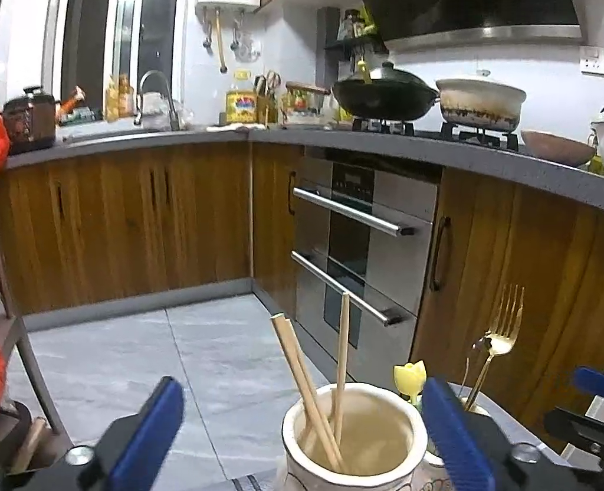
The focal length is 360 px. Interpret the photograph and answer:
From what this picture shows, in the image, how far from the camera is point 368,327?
0.913 m

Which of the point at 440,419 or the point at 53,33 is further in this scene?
the point at 53,33

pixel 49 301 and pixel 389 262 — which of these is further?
pixel 49 301

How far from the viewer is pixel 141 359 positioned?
121.7 centimetres

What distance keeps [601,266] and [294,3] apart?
1.880 meters

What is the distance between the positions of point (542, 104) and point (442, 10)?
0.475 metres

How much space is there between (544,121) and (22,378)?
2.012 metres

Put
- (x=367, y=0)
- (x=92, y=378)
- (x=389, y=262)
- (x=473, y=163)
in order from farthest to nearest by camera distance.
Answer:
(x=367, y=0) > (x=92, y=378) > (x=389, y=262) > (x=473, y=163)

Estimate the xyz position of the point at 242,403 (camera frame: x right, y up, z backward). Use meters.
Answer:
(-0.186, -0.489, -1.044)

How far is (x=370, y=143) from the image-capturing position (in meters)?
0.784

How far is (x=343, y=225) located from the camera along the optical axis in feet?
3.207

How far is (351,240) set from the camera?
0.945 metres

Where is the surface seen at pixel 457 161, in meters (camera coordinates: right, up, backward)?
(0.265, 0.149, -0.575)

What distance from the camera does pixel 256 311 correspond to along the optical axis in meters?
1.608

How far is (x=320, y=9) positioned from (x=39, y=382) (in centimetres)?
208.0

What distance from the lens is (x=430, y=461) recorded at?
0.198 m

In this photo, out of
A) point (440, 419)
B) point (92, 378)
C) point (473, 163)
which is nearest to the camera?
point (440, 419)

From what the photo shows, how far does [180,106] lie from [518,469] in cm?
204.3

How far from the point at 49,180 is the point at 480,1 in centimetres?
166.6

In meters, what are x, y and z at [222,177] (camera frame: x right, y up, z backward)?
(-0.343, 0.299, -1.531)

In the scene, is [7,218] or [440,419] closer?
[440,419]

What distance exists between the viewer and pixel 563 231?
431 millimetres

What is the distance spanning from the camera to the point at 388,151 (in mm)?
737
